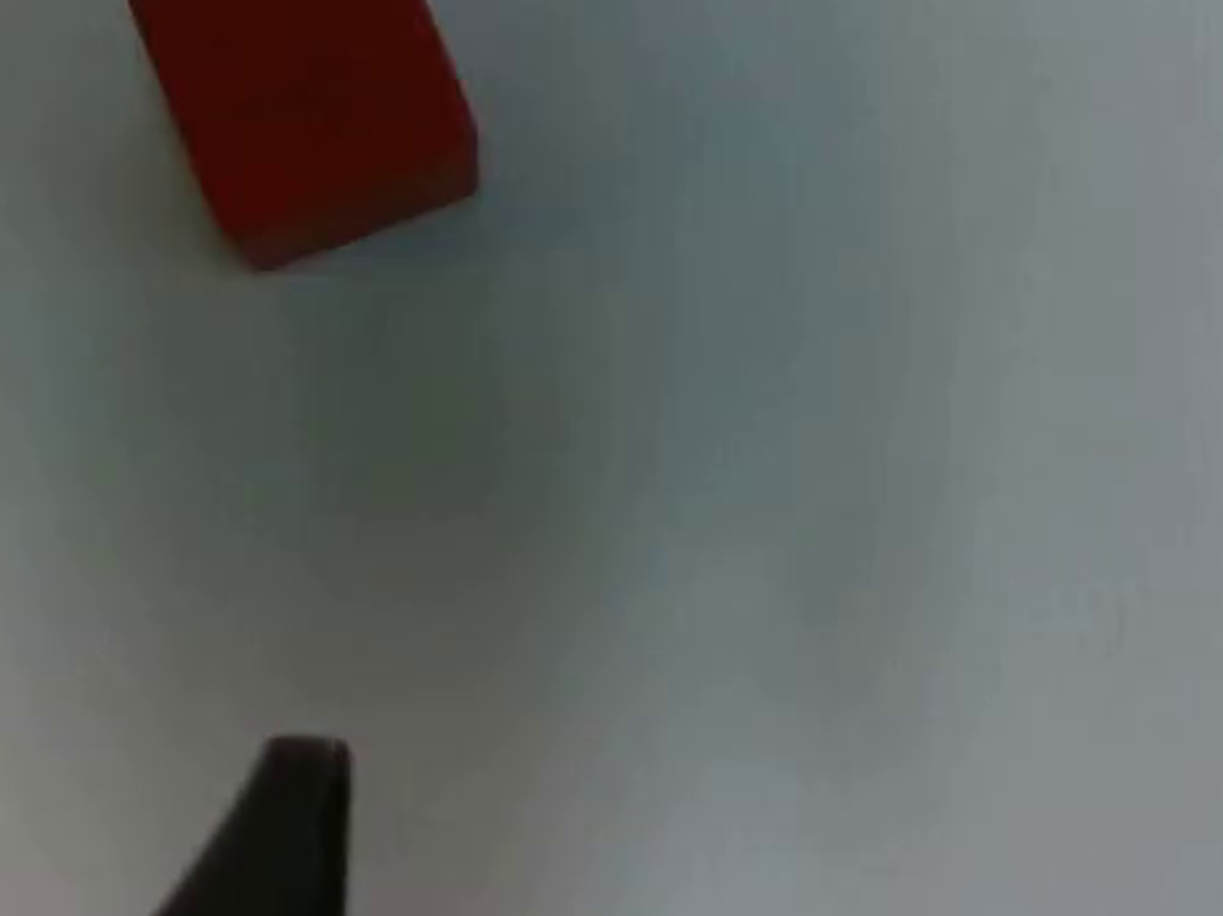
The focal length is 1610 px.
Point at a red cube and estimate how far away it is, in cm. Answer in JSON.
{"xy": [303, 70], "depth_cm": 27.8}
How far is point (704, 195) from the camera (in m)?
0.320
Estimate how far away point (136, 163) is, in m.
0.330
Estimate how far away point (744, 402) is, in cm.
31.7
